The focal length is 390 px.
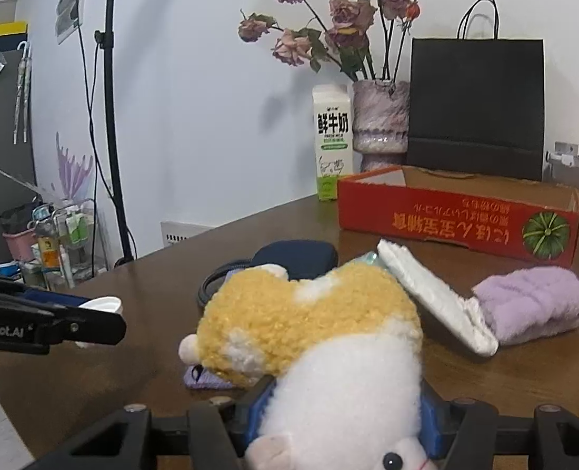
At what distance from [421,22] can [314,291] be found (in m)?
0.791

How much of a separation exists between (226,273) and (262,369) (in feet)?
0.799

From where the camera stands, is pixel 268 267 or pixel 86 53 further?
pixel 86 53

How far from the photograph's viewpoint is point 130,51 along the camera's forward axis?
1322mm

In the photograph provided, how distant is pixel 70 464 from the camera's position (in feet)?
0.184

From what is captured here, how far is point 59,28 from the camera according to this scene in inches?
64.67

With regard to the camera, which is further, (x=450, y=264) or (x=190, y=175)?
(x=190, y=175)

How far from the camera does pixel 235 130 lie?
1094 millimetres

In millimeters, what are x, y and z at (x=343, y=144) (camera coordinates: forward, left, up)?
(739, -101, 177)

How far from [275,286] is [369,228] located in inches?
15.48

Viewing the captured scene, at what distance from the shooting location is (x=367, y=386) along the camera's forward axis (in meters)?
0.102

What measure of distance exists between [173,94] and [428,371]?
1237mm

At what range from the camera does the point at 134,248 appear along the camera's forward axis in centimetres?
158.4

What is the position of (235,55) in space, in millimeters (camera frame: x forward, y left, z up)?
(1030, 165, 513)

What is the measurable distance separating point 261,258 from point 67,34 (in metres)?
2.060

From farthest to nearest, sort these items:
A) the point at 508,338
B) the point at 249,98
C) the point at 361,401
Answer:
the point at 249,98 > the point at 508,338 > the point at 361,401

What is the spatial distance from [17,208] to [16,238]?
22.0 centimetres

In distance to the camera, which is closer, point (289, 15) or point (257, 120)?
point (289, 15)

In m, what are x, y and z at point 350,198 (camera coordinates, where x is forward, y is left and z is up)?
(0.531, -0.082, 0.051)

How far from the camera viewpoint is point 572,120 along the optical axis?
1.907 ft

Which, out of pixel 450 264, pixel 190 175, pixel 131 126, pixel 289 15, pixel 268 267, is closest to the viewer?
pixel 268 267

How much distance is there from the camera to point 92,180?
1.649m

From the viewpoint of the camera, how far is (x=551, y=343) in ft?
0.774
